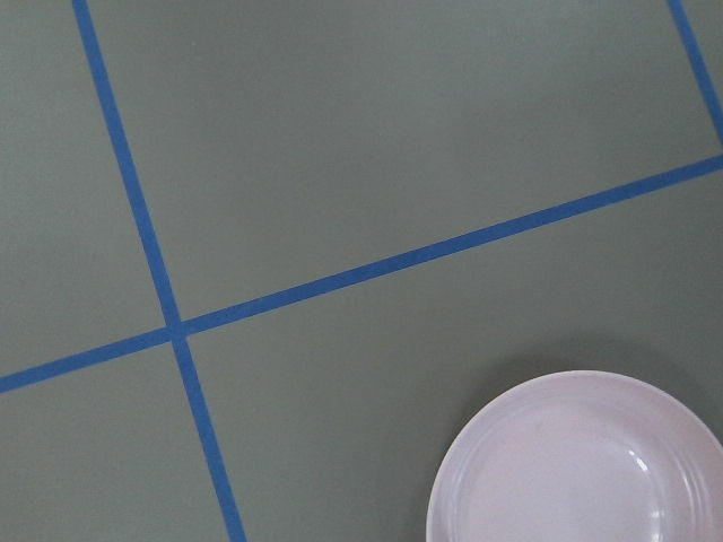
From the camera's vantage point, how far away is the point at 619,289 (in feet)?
1.17

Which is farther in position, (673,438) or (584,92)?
(584,92)

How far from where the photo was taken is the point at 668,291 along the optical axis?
35.7cm

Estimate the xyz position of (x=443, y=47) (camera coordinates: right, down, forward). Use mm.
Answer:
(57, -158, 366)

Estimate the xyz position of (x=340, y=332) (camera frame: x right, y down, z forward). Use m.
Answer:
(-0.014, 0.040, 0.349)

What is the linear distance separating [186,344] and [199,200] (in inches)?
3.82

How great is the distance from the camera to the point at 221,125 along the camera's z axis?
358mm

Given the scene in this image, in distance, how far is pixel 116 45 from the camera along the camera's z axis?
0.36 m

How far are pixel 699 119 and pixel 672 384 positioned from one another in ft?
0.61

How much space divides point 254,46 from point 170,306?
0.19m

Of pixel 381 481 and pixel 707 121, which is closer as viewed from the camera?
pixel 381 481

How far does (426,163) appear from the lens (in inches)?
14.16

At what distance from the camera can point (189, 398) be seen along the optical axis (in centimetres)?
34.4

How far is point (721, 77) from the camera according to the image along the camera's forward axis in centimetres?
37.0

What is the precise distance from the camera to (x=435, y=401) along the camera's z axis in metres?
0.35

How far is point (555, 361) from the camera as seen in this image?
13.83 inches

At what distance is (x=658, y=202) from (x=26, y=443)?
45.2 centimetres

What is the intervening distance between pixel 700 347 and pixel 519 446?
5.63 inches

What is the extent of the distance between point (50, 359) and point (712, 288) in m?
0.45

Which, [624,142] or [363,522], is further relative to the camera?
[624,142]

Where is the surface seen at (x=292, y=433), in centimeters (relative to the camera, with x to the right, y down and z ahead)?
(-4.6, 10.5, 34.4)
